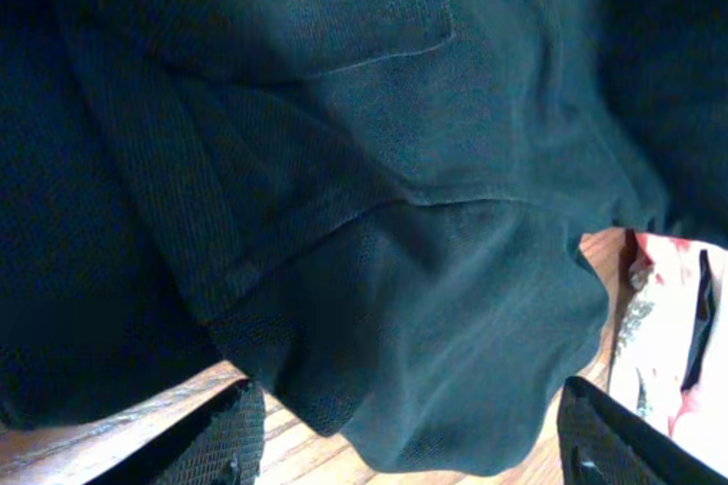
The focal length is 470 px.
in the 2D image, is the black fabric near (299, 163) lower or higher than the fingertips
The black fabric near (299, 163) is higher in the 2D image.
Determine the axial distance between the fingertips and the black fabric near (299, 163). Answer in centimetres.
3 cm more.
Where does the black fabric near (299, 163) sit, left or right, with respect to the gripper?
I'm going with left.
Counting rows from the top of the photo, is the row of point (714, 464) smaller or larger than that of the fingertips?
The row number is larger for point (714, 464).
